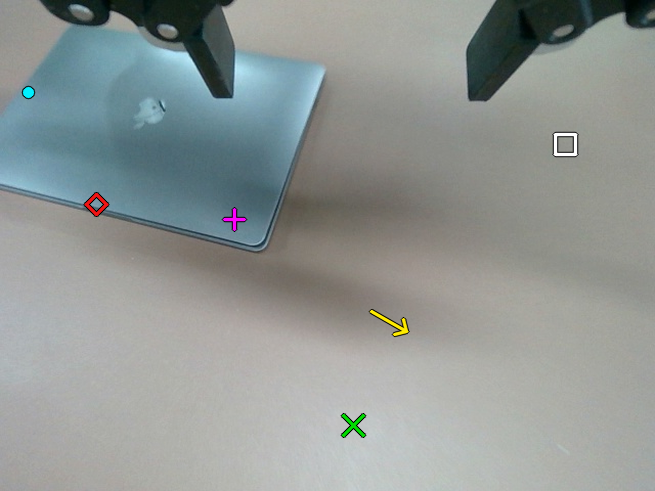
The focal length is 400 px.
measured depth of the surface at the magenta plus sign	0.349 m
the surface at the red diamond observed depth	0.362 m
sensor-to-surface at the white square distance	0.365 m
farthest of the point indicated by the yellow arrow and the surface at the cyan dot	The surface at the cyan dot
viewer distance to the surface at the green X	0.289 m
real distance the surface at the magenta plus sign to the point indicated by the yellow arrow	0.173 m
